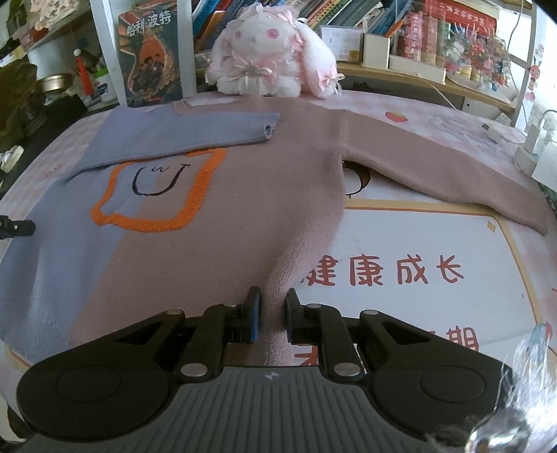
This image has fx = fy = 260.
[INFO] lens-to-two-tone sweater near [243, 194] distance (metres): 0.227
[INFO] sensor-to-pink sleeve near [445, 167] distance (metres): 0.242
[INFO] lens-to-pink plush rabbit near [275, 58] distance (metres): 0.339
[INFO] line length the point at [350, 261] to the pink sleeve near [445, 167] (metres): 0.180
